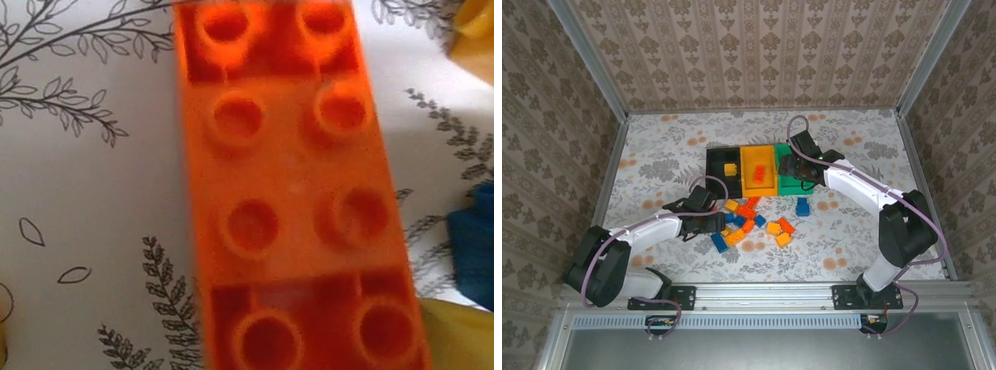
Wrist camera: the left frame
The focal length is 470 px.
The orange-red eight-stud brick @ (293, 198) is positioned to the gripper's right.
